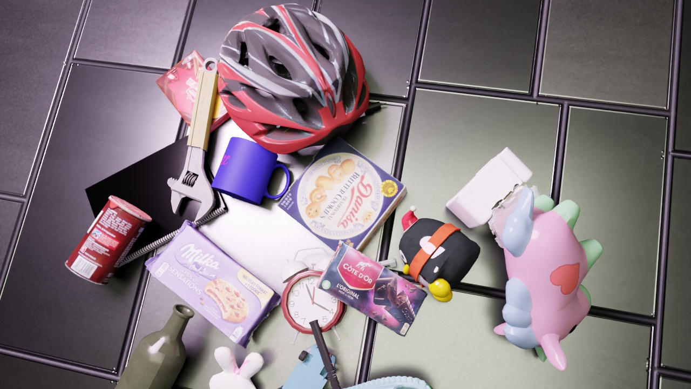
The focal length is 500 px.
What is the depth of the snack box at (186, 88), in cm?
84.2
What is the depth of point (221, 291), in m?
0.723
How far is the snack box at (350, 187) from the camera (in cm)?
76.0
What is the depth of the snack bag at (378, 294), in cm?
70.9
